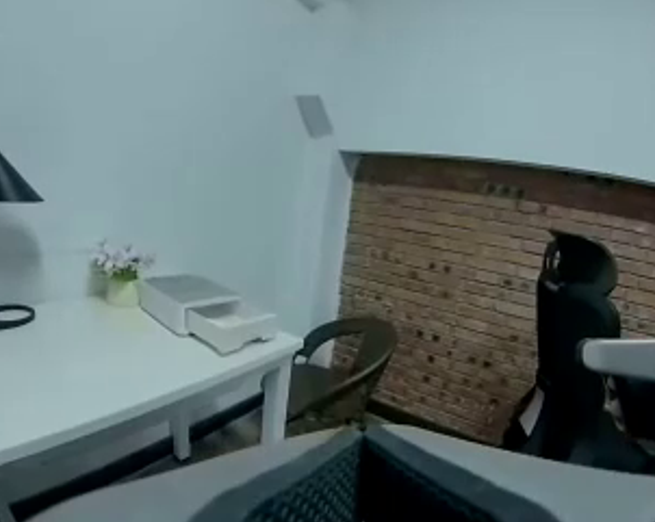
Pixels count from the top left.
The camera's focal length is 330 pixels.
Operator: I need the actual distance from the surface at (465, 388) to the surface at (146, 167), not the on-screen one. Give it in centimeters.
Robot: 169.7 cm
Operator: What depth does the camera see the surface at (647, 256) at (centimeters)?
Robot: 103.2 cm
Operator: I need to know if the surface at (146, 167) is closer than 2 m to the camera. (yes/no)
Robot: Yes
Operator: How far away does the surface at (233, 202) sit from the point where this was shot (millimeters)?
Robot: 1368 mm
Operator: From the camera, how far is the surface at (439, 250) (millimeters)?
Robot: 1551 mm
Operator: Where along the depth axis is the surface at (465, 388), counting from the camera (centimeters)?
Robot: 150.8 cm
